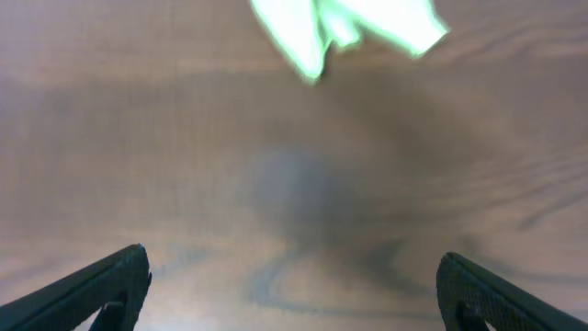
How far off is the point at [265, 246] from whoever took this picture?
0.245m
Judging from the image, how far is the point at [288, 230] from the point at [60, 59]?
0.314m
Which is closer to where the photo was taken from, the point at [288, 230] or the point at [47, 28]?
the point at [288, 230]
I wonder if the point at [248, 137] is further away from the camera than the point at [43, 316].
yes
